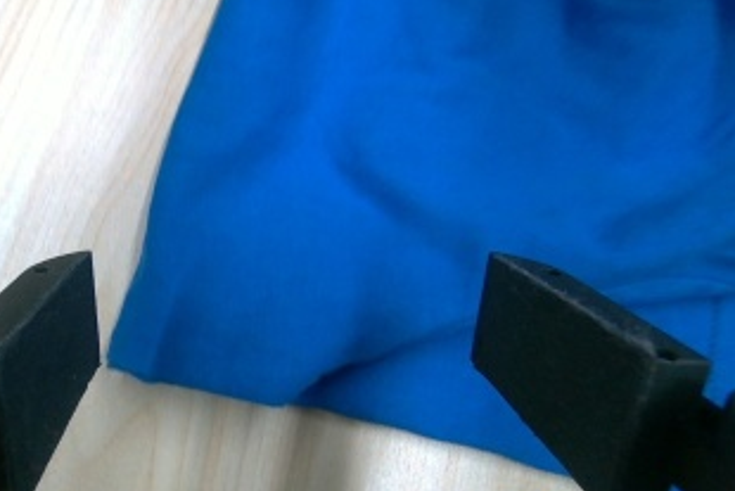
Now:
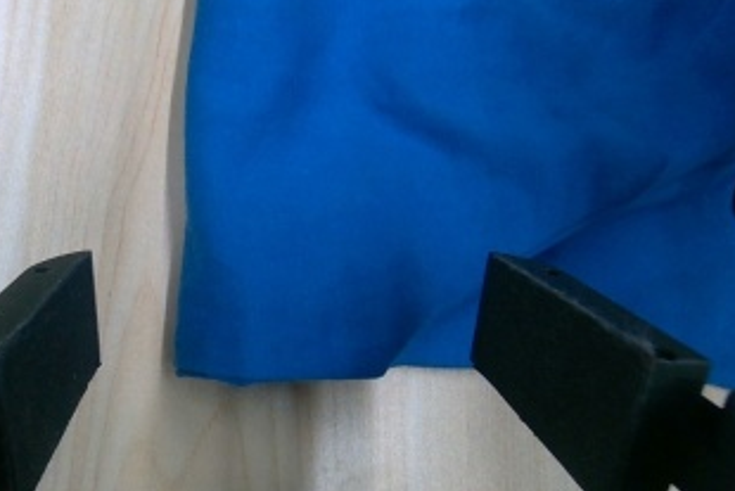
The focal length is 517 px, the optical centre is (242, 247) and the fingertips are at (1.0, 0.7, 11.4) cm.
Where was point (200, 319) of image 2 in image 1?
[132, 319]
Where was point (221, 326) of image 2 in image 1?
[146, 329]
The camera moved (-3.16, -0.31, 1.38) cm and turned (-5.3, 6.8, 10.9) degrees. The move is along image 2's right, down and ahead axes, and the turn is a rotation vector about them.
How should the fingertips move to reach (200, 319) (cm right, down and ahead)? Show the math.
Match in image 1: (132, 319)
Lens distortion: small
With the camera's turn undone = (132, 319) rotated by (5.3, -6.8, -10.9) degrees = (79, 298)
Disparity in x = 79 - 200 = -121 px
Pixels from centre = 79 - 242 = -163 px
Depth = (focal length × move right - pixels from centre × move ahead) / disparity = (517 × (-3.16) - (-163) × 1.38) / (-121) = (-1633.72 - (-224.94)) / (-121) = -1408.78 / (-121) = 11.6 cm
Right of the camera = (x - centre x) × depth / focal length = (200 - 242) × 11.6 / 517 = -0.9 cm
Down from the camera = (y - centre y) × depth / focal length = (319 - 247) × 11.6 / 517 = 1.6 cm
Offset = (right, down, depth) - fingertips = (-0.9, 1.6, 11.6) - (1.0, 0.7, 11.4) = (-1.9, 0.9, 0.2) cm
If I closed now, would that point be between the fingertips? yes
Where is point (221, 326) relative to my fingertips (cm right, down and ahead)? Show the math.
Match in image 1: (146, 329)
Lens distortion: small
With the camera's turn undone = (146, 329) rotated by (5.3, -6.8, -10.9) degrees = (96, 305)
Disparity in x = 96 - 221 = -125 px
Pixels from centre = 96 - 242 = -146 px
Depth = (focal length × move right - pixels from centre × move ahead) / disparity = (517 × (-3.16) - (-146) × 1.38) / (-125) = (-1633.72 - (-201.48)) / (-125) = -1432.24 / (-125) = 11.5 cm
Right of the camera = (x - centre x) × depth / focal length = (221 - 242) × 11.5 / 517 = -0.5 cm
Down from the camera = (y - centre y) × depth / focal length = (326 - 247) × 11.5 / 517 = 1.8 cm
Offset = (right, down, depth) - fingertips = (-0.5, 1.8, 11.5) - (1.0, 0.7, 11.4) = (-1.5, 1.1, 0.1) cm
If I closed now, would that point be between the fingertips? yes
